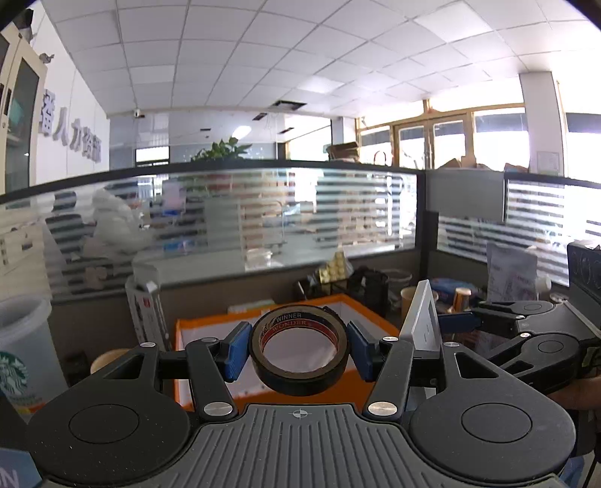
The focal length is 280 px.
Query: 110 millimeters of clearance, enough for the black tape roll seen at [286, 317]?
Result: Yes.
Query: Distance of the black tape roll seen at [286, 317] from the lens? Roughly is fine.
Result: Roughly 0.14 meters.
